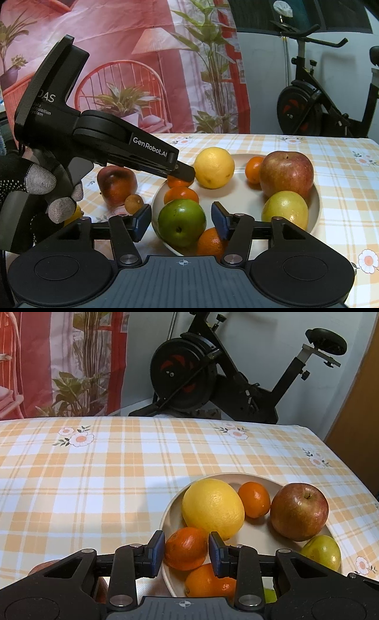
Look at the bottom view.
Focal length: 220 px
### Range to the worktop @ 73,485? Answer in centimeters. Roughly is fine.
23 centimetres

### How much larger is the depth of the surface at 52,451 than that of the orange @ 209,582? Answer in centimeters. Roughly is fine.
12 centimetres

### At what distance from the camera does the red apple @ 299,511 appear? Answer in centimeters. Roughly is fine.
19 centimetres

